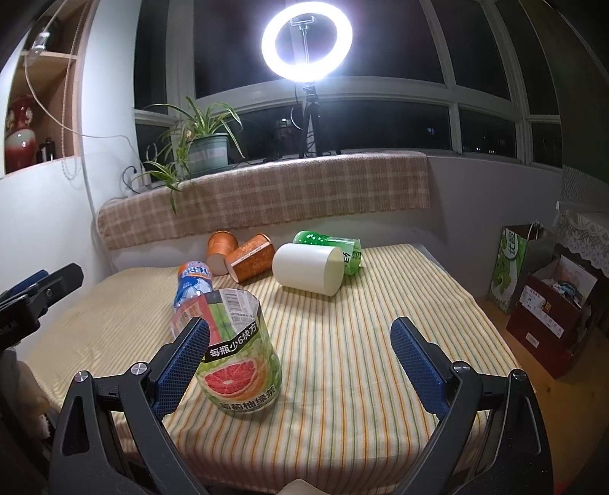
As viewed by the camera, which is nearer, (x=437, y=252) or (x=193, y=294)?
(x=193, y=294)

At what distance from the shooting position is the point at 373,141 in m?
1.181

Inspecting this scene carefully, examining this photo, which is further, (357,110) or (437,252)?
(357,110)

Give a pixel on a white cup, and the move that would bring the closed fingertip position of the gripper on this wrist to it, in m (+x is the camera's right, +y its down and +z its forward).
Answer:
(308, 272), offset (0.012, -0.008, 0.208)

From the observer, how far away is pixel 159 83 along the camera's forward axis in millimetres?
910

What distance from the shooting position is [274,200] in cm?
51.6

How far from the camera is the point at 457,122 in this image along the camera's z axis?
1.044 m

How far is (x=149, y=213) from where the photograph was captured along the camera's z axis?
1.740ft

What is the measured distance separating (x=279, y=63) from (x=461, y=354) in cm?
74.9

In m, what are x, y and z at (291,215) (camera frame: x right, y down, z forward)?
(-0.019, -0.086, 0.529)

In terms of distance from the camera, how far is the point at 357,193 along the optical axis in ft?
1.656

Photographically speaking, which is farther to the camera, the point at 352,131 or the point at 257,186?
the point at 352,131

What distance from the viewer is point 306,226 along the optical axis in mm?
541

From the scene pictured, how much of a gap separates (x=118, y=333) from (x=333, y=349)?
0.358m

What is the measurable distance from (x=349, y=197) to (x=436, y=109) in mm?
1187

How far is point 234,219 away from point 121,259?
0.429 metres

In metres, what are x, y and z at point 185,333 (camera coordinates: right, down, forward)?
(-0.051, 0.036, 0.092)

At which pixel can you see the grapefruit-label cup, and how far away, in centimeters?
(238, 354), 16.3 centimeters

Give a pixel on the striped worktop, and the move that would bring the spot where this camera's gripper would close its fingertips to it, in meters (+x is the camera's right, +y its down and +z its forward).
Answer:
[362,343], offset (0.074, 0.071, 0.130)

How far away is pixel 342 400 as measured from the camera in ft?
0.627
